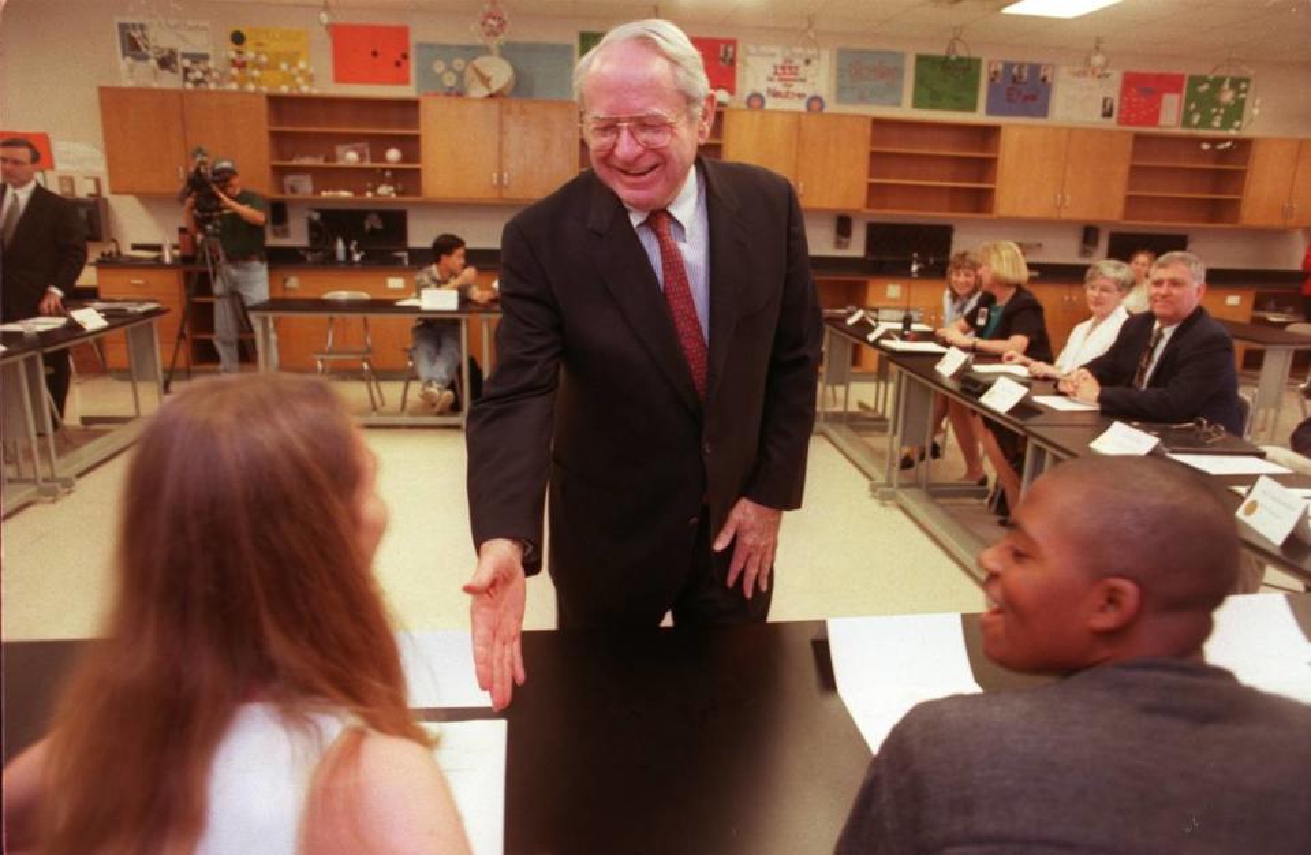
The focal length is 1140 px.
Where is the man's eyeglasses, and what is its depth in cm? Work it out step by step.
Location: (635, 126)
Endpoints: (583, 131), (678, 124)
Size in pixels = sqrt((678 - 583)^2 + (131 - 124)^2) = 95 px
Physical size: about 16.1 cm
Distance from the camera = focal length * physical size / size in pixels = 1140 * 16.1 / 95 = 193.2 cm
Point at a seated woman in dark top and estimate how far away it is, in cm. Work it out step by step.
Location: (1001, 336)
Endpoints: (1001, 241), (1004, 514)
Size in pixels = sqrt((1004 - 1001)^2 + (514 - 241)^2) = 273 px
Physical size: about 115.7 cm
Distance from the camera = focal length * physical size / size in pixels = 1140 * 115.7 / 273 = 483.1 cm
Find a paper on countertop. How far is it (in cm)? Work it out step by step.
Location: (896, 667)
Endpoints: (837, 683), (964, 646)
Size in pixels = sqrt((964 - 837)^2 + (683 - 646)^2) = 132 px
Physical size: about 20.9 cm
Distance from the camera = focal length * physical size / size in pixels = 1140 * 20.9 / 132 = 180.5 cm
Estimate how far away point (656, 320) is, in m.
2.021
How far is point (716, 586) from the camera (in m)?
2.135
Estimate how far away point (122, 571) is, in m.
1.334
